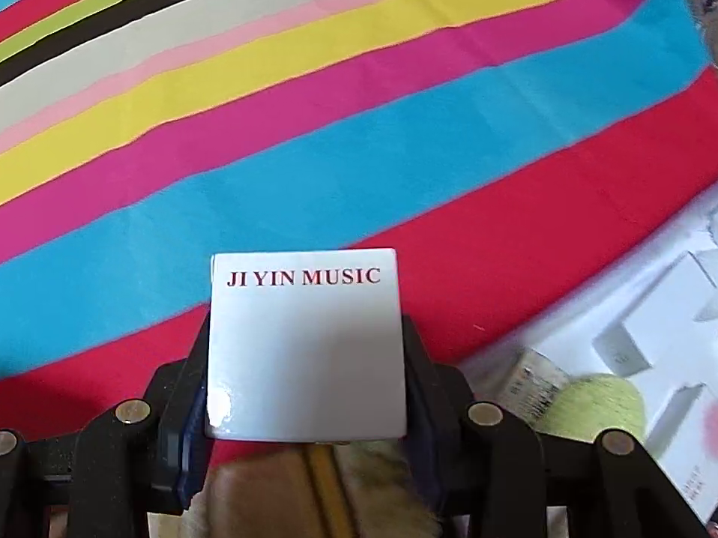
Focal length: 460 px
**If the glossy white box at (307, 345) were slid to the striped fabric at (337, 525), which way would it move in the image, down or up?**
Down

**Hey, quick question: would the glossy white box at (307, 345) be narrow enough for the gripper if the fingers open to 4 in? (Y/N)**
Y

